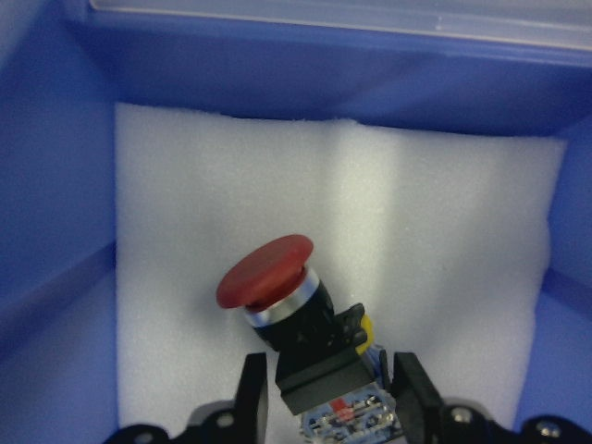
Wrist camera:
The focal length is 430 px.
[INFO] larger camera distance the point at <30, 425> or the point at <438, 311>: the point at <438, 311>
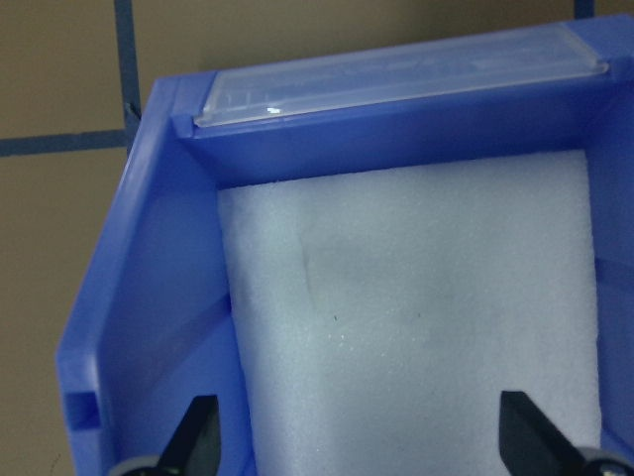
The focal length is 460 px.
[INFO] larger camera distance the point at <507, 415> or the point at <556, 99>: the point at <556, 99>
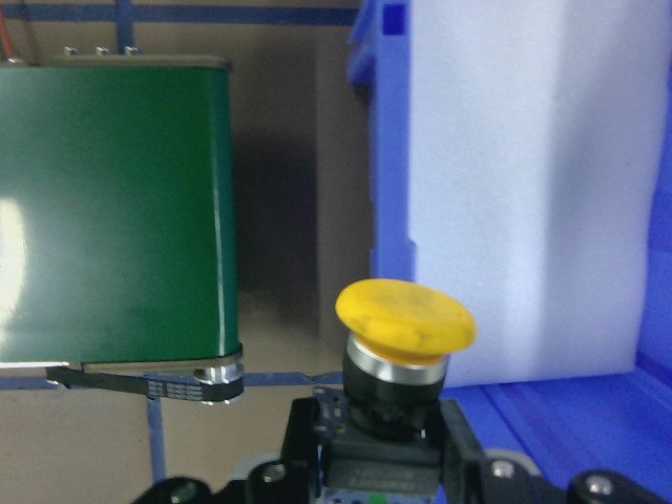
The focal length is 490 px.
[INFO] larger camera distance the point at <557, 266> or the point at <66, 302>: the point at <557, 266>
